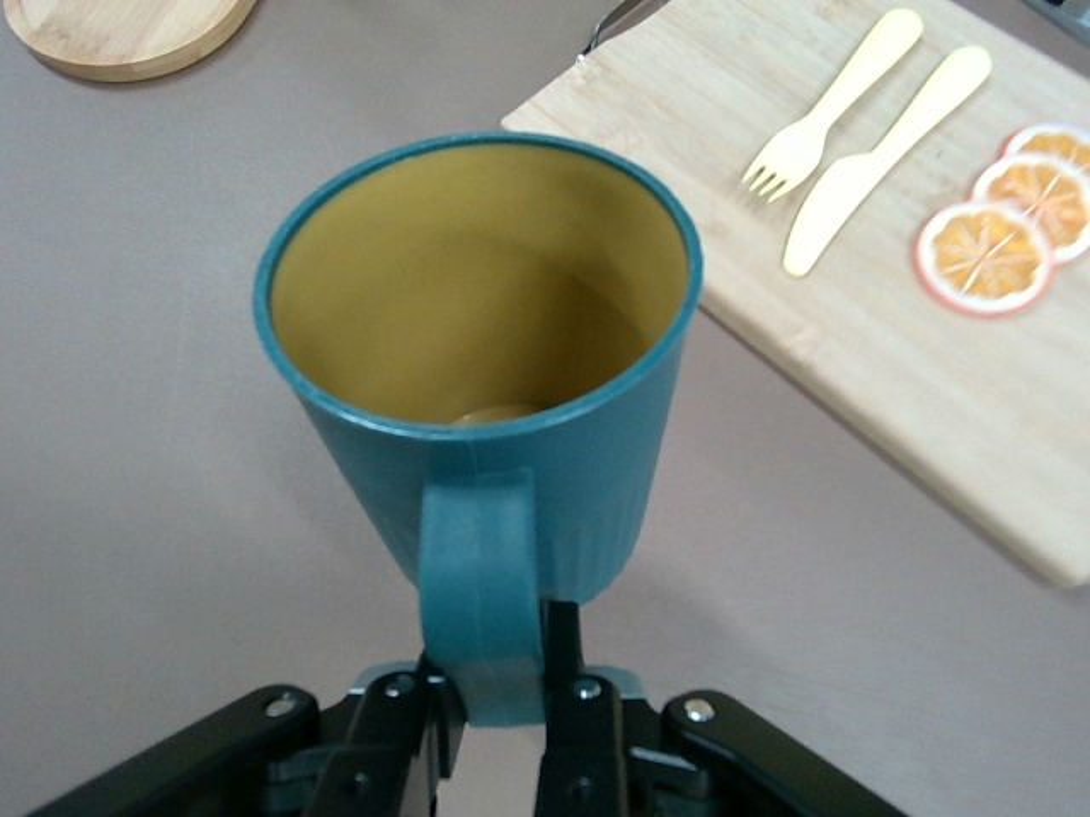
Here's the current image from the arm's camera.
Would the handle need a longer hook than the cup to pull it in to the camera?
No
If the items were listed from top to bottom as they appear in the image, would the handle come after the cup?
Yes
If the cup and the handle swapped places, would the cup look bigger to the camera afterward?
Yes
